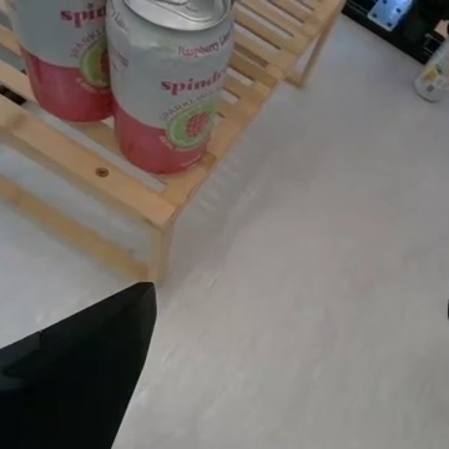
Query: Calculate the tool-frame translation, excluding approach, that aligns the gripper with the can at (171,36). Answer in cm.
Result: Go 5.3cm left and 7.6cm up.
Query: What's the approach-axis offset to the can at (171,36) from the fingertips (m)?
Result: 0.112m or so.
